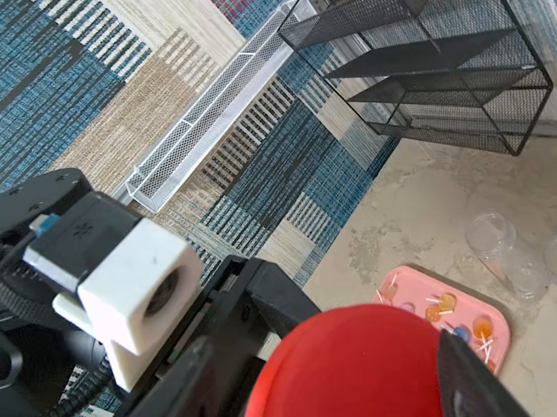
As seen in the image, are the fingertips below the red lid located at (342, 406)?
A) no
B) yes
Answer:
A) no
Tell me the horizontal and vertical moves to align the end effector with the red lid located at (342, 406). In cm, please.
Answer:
right by 0.3 cm / down by 0.2 cm
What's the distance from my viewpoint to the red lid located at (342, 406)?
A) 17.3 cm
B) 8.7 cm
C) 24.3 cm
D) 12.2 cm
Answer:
B) 8.7 cm
